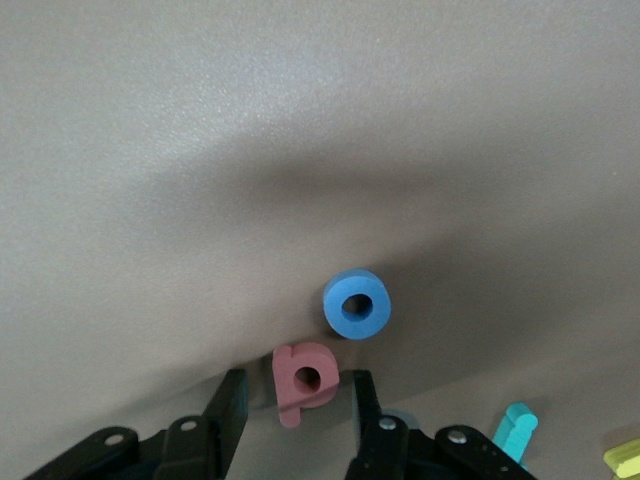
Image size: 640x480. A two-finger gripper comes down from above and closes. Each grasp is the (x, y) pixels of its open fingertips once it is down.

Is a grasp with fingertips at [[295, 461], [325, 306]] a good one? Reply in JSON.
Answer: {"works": false, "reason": "blocked"}

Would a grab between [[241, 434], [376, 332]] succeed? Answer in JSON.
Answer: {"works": false, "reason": "blocked"}

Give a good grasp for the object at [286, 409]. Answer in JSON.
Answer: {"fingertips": [[249, 389], [366, 375]]}

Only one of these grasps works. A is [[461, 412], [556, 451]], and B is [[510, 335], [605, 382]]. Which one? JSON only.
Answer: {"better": "A", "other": "misses"}

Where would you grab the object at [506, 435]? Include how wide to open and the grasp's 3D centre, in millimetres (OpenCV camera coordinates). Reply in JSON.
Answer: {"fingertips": [[480, 415], [547, 431]], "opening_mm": 31, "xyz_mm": [80, 76, 162]}

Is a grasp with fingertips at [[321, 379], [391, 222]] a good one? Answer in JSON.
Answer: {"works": false, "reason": "blocked"}

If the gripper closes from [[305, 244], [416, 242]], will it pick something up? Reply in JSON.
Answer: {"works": false, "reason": "misses"}

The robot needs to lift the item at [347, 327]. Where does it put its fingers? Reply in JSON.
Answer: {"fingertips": [[300, 269], [408, 333]]}

